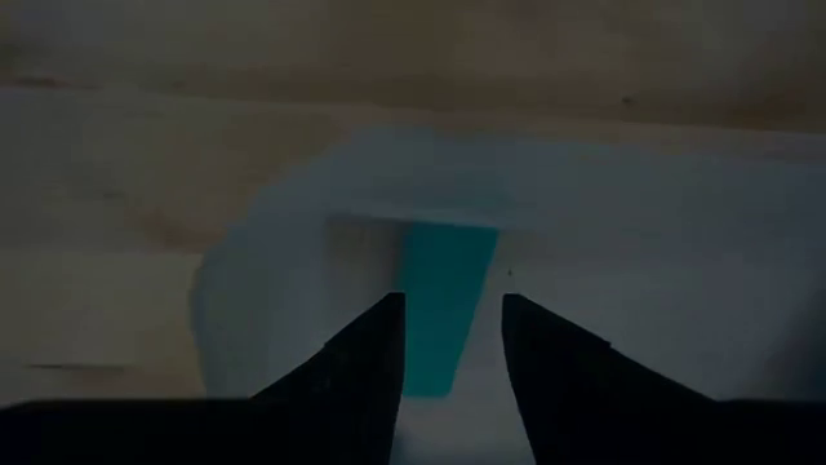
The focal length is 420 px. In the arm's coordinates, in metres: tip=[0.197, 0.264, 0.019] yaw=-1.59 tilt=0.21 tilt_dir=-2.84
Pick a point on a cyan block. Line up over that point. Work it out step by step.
Cyan block: at (442, 306)
Going straight down, the gripper lands at: (446, 256)
Error right in the picture: about -0.001 m
Error up in the picture: about -0.019 m
Picture right, in the arm's axes = (cos(yaw), sin(yaw)) = (cos(-1.59), sin(-1.59)) = (-0.019, -1.000)
Picture up, in the arm's axes = (-sin(yaw), cos(yaw)) = (1.000, -0.019)
Move = error right * picture right + error up * picture up = -0.001 * (-0.019, -1.000) + (-0.019) * (1.000, -0.019) = (-0.019, 0.001) m
Goal = tip + move = (0.197, 0.264) + (-0.019, 0.001) = (0.178, 0.265) m
Distance to move = sqrt((-0.019)^2 + 0.001^2) = 0.019 m
Already lined up (within 0.02 m)? 0.019 < 0.02, so yes
